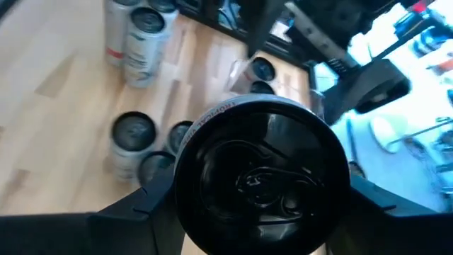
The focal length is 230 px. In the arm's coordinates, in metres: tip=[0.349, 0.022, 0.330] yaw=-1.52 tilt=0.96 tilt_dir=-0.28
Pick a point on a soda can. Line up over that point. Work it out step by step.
Soda can: at (134, 132)
Spot straight below the gripper: (254, 166)
Offset right in the image: about -0.058 m
Offset up in the image: about 0.095 m
Image right, in the arm's axes = (cos(yaw), sin(yaw)) = (cos(-1.52), sin(-1.52)) = (0.051, -0.999)
Image up, in the arm's axes = (-sin(yaw), cos(yaw)) = (0.999, 0.051)
Move = offset right * image right + offset up * image up = -0.058 * (0.051, -0.999) + 0.095 * (0.999, 0.051) = (0.092, 0.063) m
Goal = tip + move = (0.349, 0.022) + (0.092, 0.063) = (0.441, 0.085) m
Length of the move = sqrt(0.092^2 + 0.063^2) = 0.112 m
Lined up before moving (within 0.02 m)? 0.112 >= 0.02, so no
